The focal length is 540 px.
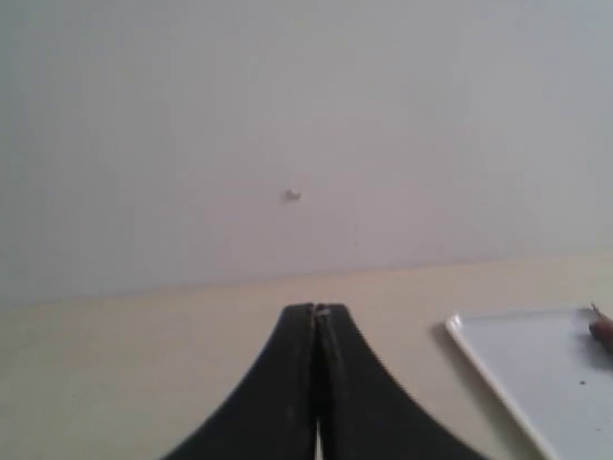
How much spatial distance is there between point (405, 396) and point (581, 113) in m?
0.766

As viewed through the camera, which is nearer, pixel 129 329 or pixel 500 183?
pixel 129 329

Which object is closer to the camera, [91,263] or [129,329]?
[129,329]

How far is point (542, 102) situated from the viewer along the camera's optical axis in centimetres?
71.6

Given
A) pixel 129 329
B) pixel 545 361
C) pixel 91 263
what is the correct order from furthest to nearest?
pixel 91 263 > pixel 129 329 > pixel 545 361

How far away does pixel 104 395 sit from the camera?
510mm

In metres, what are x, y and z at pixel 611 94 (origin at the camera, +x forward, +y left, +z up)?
(0.734, -0.412, 0.183)

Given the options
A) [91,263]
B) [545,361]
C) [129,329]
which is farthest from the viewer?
[91,263]

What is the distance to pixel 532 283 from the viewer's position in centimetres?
72.0

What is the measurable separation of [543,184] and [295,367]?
75.9 cm

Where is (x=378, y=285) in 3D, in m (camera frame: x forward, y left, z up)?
(0.715, -0.094, -0.072)

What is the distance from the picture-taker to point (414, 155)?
2.316 ft

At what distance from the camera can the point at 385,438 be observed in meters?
0.070

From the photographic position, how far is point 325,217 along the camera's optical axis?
0.713 m

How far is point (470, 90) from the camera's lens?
688 millimetres

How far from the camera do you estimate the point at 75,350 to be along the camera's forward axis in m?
0.579

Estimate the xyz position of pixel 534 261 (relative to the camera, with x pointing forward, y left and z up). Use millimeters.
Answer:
(789, -327, -44)

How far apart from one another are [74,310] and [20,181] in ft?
0.534

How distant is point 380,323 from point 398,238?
16.1 centimetres

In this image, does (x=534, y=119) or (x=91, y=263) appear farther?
(x=534, y=119)

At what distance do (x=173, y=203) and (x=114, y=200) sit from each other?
0.067m

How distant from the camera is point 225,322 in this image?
631 millimetres

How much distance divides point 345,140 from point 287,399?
2.019ft
